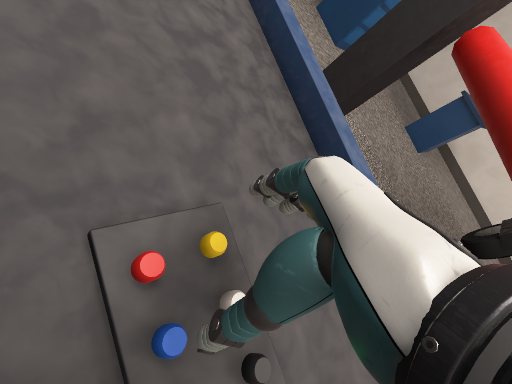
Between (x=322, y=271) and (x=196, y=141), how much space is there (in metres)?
0.287

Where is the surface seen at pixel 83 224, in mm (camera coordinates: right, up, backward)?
(-154, -29, -228)

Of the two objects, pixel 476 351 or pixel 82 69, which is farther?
pixel 82 69

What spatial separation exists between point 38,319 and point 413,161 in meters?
4.582

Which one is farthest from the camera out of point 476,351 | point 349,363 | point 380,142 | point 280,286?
point 380,142

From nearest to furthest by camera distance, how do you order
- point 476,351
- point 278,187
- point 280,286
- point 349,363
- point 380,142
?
point 476,351
point 280,286
point 278,187
point 349,363
point 380,142

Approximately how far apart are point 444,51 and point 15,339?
22.692 feet

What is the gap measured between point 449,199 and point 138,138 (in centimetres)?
537.3

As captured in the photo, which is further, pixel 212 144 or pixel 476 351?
pixel 212 144

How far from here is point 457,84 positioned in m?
5.021

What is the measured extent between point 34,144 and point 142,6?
0.277m

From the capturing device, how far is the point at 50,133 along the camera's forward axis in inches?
9.43

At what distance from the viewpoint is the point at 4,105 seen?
22.6 centimetres

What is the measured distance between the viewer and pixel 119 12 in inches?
13.63

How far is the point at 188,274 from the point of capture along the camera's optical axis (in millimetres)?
253

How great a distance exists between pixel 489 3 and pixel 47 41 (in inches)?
67.60

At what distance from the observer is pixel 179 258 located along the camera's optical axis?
253mm

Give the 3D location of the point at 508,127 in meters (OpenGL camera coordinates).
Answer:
(0.827, 0.211, -0.839)

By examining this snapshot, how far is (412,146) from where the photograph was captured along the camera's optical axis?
422.5 cm

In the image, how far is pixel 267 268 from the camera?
0.108 metres

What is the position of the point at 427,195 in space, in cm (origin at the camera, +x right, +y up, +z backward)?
(249.0, -5.1, -372.0)

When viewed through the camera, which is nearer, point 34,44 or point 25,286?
point 25,286

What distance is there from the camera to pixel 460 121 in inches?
150.88
